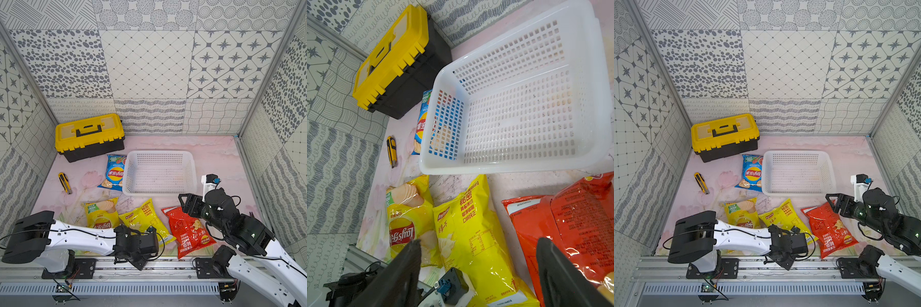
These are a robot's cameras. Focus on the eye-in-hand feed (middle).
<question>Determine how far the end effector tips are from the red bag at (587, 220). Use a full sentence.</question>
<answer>The red bag at (587, 220) is located 6.9 inches from the end effector's fingertips.</answer>
